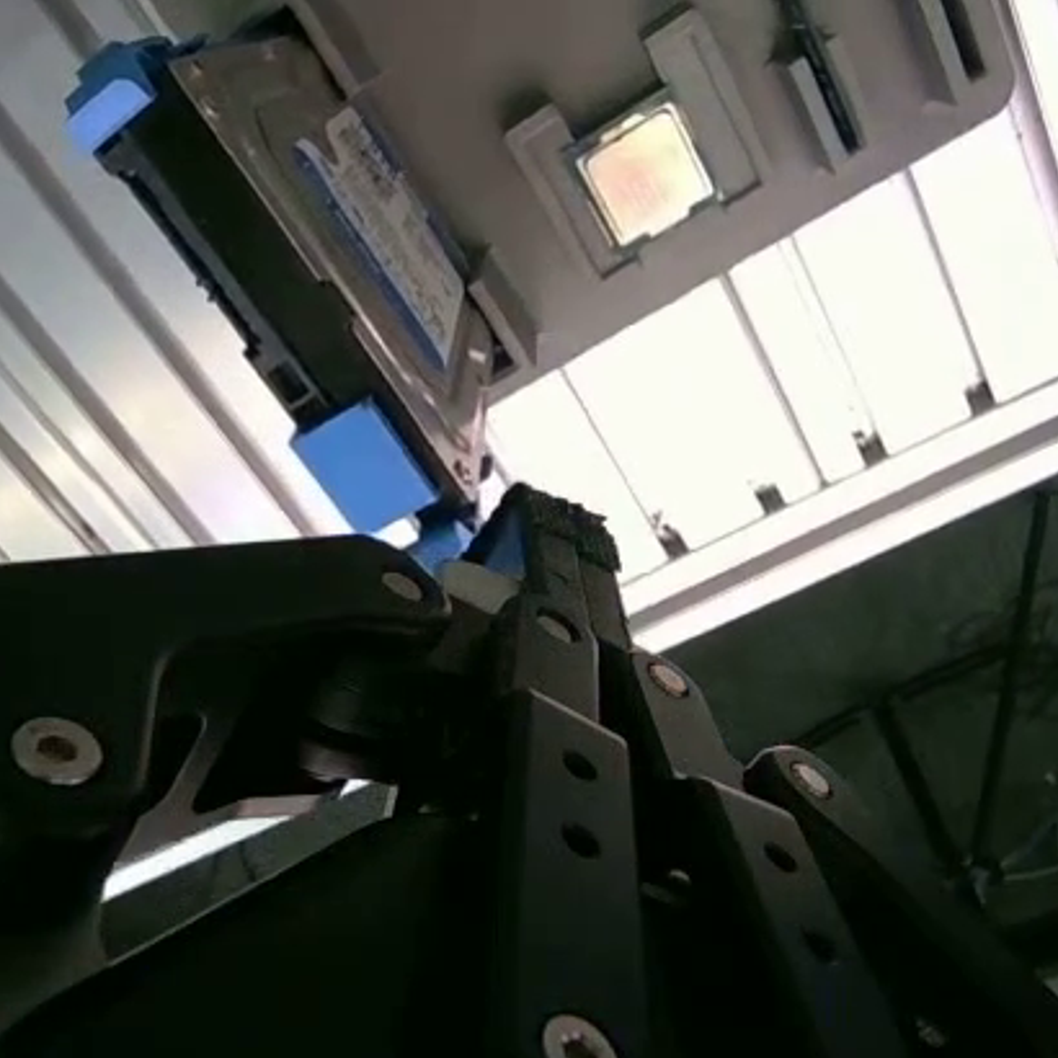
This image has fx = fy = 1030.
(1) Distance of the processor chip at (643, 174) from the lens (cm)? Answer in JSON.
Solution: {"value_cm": 30.9}
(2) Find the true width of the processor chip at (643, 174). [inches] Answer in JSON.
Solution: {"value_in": 1.3}
